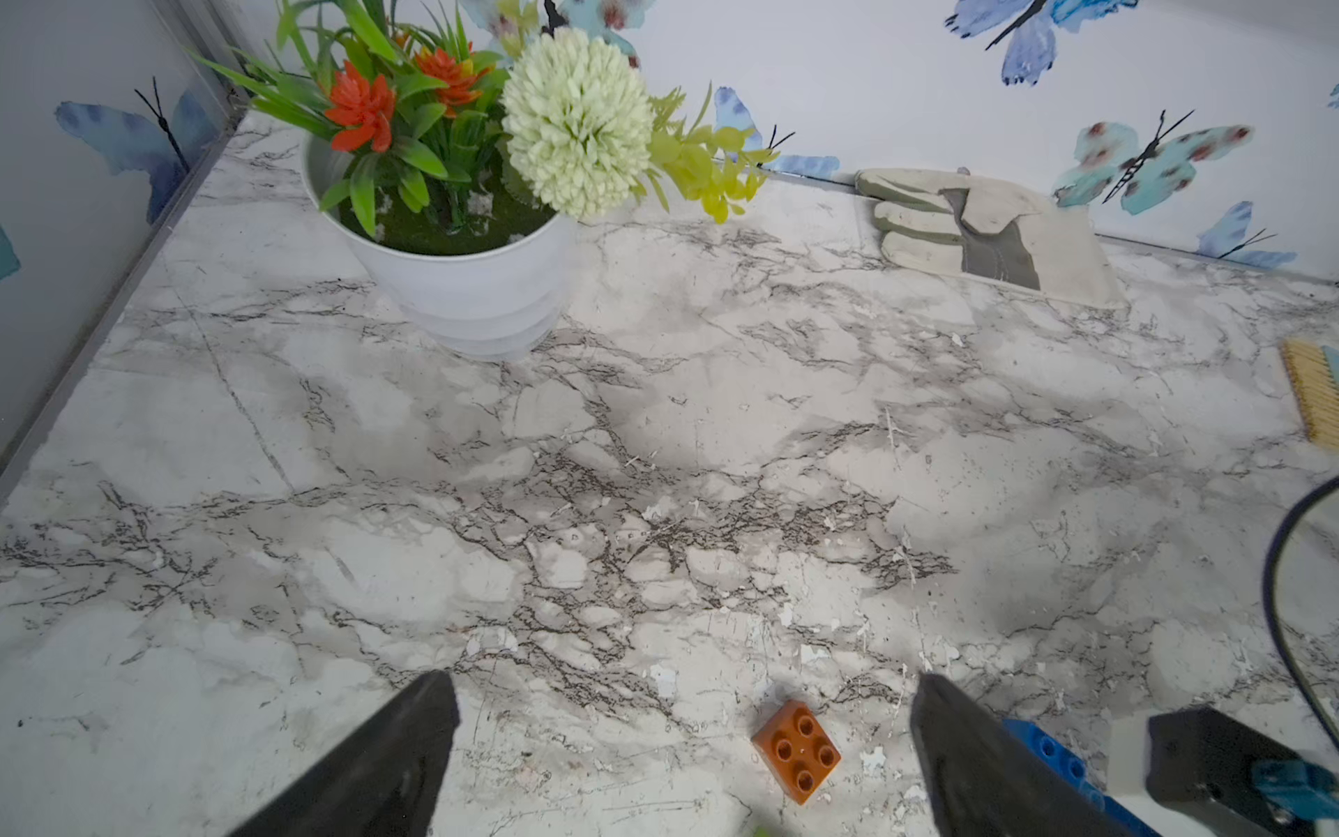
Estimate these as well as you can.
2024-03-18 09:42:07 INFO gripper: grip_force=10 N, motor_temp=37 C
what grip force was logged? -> the logged grip force was 10 N.
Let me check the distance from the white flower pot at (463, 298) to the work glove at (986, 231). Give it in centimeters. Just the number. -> 45.7
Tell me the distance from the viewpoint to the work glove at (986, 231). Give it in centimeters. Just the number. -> 43.6
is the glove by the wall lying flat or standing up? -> it's lying flat on the surface.
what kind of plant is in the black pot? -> the pot is actually white, and it holds a mix of leafy greenery and flowers that look artificial.
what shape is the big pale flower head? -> round, like a ball
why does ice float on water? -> ice is less dense than liquid water because its molecules spread out into an open structure when it freezes.
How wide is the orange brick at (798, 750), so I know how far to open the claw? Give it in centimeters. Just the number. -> 3.4
